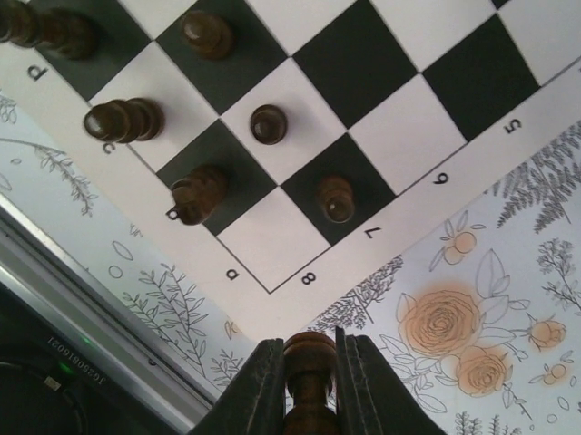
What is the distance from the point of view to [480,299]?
187 mm

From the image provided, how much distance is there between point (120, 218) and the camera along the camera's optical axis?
0.570 feet

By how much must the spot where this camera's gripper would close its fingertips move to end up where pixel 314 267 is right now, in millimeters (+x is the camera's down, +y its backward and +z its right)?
(-12, -85, 5)

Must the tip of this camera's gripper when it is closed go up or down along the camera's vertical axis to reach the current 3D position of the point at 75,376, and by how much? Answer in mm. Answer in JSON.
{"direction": "down", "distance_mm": 40}

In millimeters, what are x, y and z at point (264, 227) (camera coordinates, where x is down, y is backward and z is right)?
(5, -174, -11)

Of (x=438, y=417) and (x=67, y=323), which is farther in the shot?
(x=438, y=417)

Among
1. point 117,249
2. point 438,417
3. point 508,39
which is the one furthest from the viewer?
point 438,417

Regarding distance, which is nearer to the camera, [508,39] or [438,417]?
[508,39]

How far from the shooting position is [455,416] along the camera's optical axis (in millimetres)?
208

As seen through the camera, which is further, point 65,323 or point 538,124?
point 65,323

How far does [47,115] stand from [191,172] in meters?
0.063

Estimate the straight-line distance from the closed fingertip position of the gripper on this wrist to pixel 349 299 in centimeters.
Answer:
9.4

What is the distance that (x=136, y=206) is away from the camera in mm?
170

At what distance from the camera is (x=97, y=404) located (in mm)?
189

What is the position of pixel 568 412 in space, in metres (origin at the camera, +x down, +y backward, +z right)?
(0.110, -0.208, 0.156)

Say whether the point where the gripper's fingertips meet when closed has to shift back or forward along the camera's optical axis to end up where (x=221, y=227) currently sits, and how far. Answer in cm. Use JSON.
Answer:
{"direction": "forward", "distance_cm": 7.9}

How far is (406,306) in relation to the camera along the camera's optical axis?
18.8cm

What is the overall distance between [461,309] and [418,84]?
110mm

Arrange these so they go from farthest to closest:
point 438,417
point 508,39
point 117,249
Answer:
point 438,417 → point 117,249 → point 508,39

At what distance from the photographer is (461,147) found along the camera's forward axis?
0.164m

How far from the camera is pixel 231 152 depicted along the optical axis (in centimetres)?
16.4

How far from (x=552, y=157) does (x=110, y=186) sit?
19.2cm

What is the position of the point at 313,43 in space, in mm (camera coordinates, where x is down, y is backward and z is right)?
(-68, -152, 9)

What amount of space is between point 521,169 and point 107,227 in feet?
0.608

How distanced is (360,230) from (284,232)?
0.034 m

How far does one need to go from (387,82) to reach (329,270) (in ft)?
0.280

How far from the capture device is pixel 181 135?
0.162 m
